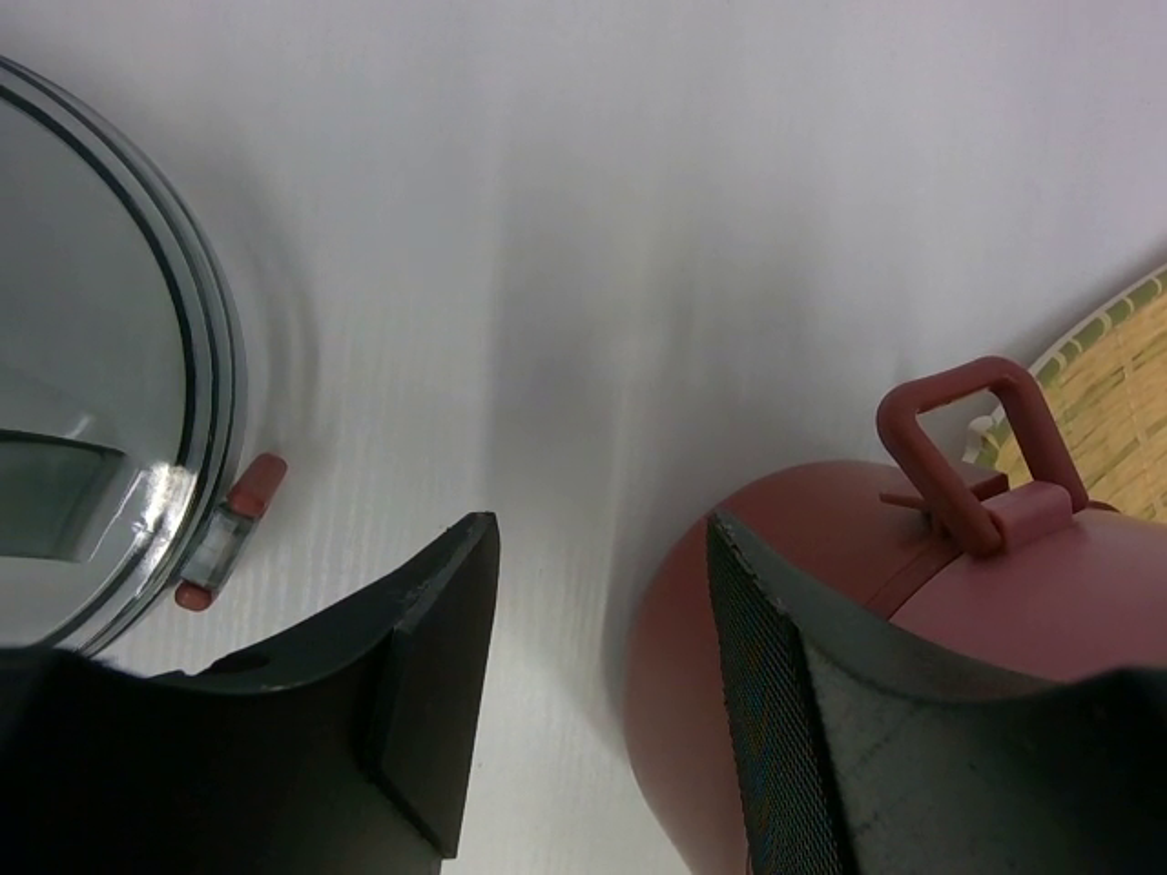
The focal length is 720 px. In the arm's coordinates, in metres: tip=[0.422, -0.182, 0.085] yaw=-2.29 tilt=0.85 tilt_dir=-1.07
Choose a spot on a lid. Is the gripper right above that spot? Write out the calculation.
Lid: pixel (119, 338)
Where the gripper would land: (515, 483)
Error right in the picture ~ -0.092 m
Error up in the picture ~ 0.040 m
Picture right, in the arm's axes = (cos(yaw), sin(yaw)) = (cos(-2.29), sin(-2.29)) = (-0.659, -0.752)
Picture up, in the arm's axes = (-sin(yaw), cos(yaw)) = (0.752, -0.659)
Move = error right * picture right + error up * picture up = -0.092 * (-0.659, -0.752) + 0.040 * (0.752, -0.659) = (0.091, 0.043) m
Goal = tip + move = (0.422, -0.182) + (0.091, 0.043) = (0.513, -0.139) m
Distance to move = sqrt(0.091**2 + 0.043**2) = 0.101 m
Lined up (within 0.02 m)? 0.101 >= 0.02, so no
